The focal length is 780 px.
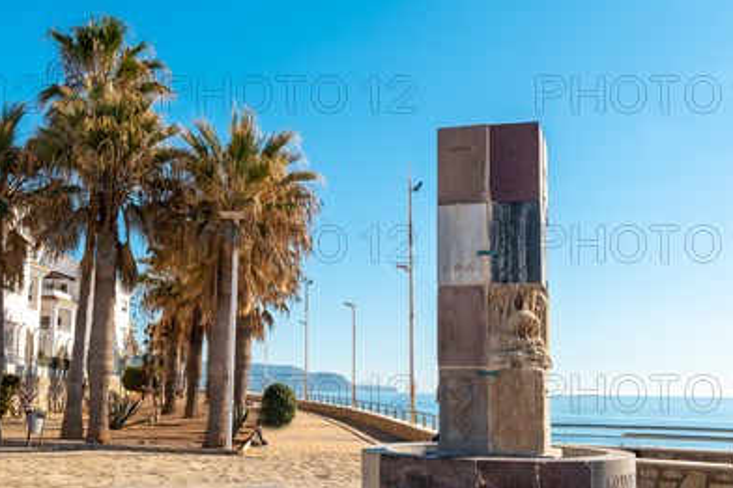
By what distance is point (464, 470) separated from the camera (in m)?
6.65

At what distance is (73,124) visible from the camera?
21682 mm

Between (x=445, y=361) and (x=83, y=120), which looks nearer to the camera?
(x=445, y=361)

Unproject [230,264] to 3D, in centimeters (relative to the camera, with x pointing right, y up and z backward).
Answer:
(-394, -61, -2244)

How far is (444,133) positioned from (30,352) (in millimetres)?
33651

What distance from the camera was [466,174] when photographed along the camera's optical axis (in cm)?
832

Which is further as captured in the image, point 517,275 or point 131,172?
point 131,172

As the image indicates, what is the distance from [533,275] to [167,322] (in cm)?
3339

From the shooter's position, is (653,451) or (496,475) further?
(653,451)

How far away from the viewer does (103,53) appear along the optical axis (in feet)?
81.7

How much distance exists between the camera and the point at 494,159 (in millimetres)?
8323

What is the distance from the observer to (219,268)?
23290 millimetres

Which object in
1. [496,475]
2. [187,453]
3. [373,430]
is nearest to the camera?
[496,475]

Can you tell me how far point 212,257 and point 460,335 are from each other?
1575 cm

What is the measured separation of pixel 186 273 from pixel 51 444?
7040 mm

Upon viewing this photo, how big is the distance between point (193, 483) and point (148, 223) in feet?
34.9

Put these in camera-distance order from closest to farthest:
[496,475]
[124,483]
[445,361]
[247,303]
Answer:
[496,475]
[445,361]
[124,483]
[247,303]

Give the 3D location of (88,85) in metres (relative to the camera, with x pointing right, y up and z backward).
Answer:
(-8.12, 4.63, -22.79)

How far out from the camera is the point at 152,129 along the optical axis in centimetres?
2269

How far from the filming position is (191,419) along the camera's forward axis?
3369cm

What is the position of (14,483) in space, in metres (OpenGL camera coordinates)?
(-6.29, -4.26, -13.41)

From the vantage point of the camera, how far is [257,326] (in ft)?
119

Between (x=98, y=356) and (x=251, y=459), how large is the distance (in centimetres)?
600
